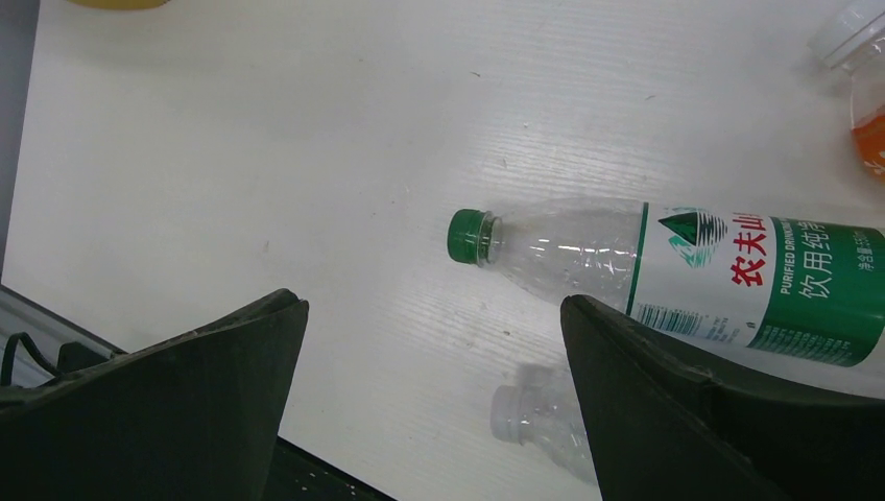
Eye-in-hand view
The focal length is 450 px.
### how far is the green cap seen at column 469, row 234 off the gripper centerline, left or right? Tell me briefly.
Just about 19 millimetres to the right.

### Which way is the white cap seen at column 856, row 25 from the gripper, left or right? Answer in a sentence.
For the white cap seen at column 856, row 25, it's right.

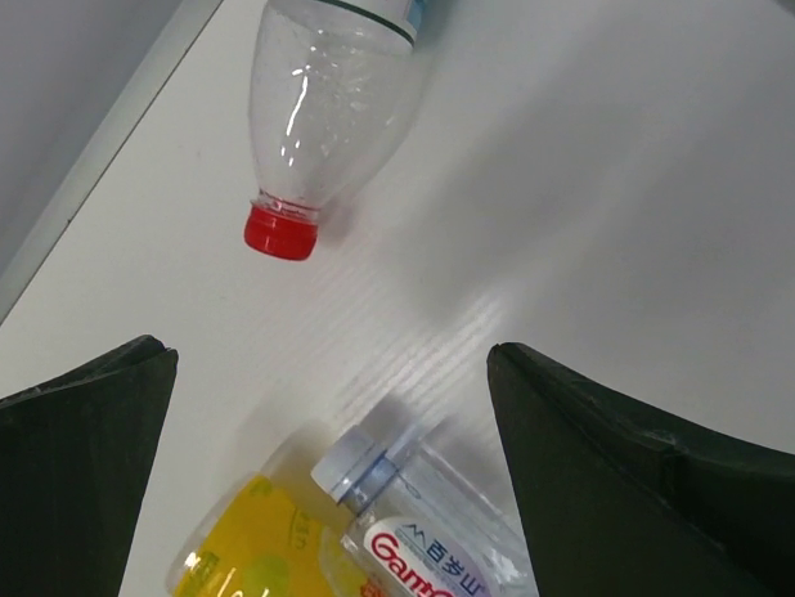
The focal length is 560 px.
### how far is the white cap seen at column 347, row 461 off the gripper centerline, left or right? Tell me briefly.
Just about 7 millimetres to the right.

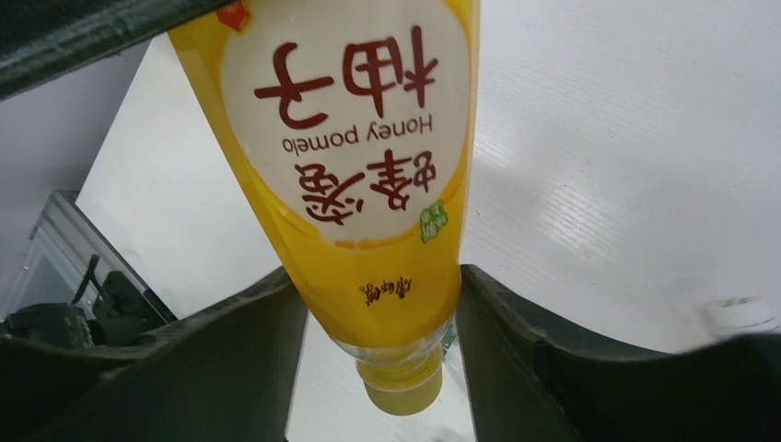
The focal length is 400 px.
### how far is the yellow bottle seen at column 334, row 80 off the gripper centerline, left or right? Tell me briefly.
Just about 7 millimetres to the left.

